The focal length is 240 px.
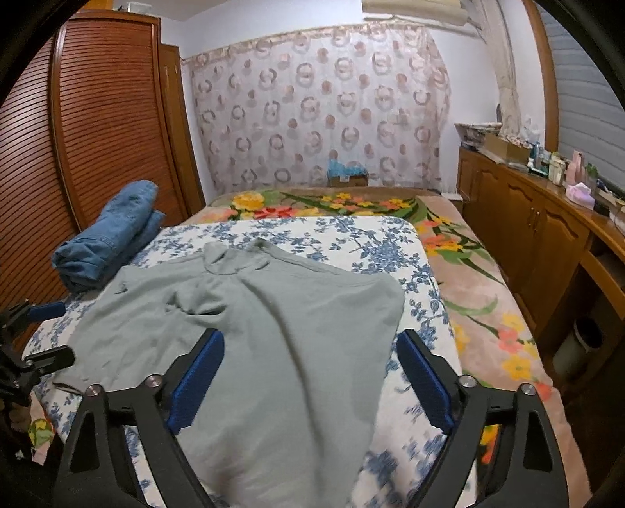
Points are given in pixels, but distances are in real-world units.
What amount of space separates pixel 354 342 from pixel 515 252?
137.5cm

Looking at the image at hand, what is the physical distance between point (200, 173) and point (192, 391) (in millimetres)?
2332

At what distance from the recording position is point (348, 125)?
172.8 cm

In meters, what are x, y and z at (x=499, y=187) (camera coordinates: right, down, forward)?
(1.177, -0.487, 1.117)

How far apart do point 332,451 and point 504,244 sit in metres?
1.54

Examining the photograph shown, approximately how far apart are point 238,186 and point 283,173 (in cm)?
41.6

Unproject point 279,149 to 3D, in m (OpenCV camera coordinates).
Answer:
(-0.215, -0.970, 1.879)

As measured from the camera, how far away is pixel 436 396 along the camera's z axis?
0.07 m

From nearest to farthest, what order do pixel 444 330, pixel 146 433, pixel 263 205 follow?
pixel 146 433, pixel 444 330, pixel 263 205

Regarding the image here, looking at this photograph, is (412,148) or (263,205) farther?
(412,148)

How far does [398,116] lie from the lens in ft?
5.33

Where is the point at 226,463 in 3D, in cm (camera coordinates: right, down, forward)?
(-6.5, 16.1, 15.2)

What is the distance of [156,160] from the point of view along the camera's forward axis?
44.50 inches

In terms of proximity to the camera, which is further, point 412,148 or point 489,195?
point 412,148

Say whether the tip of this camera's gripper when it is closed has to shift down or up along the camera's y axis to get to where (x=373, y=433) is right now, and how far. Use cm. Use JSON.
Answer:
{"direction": "down", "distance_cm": 10.3}

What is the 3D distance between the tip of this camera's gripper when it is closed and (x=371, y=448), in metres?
0.13

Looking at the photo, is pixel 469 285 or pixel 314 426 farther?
pixel 469 285

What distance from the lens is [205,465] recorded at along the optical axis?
14.7 cm

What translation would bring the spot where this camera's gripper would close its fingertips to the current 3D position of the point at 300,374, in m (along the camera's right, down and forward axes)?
(-0.006, 0.068, 0.101)

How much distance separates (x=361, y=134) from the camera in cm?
175.0

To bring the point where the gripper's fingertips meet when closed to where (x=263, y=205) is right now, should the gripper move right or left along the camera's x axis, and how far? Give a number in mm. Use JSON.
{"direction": "left", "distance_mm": 182}

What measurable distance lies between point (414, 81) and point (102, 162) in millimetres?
2152

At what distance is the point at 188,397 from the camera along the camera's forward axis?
7.3cm

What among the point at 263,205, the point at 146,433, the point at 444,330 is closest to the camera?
the point at 146,433

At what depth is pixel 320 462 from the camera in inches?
6.08

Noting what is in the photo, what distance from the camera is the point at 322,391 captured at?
211 mm

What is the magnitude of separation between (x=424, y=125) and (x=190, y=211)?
6.238 ft
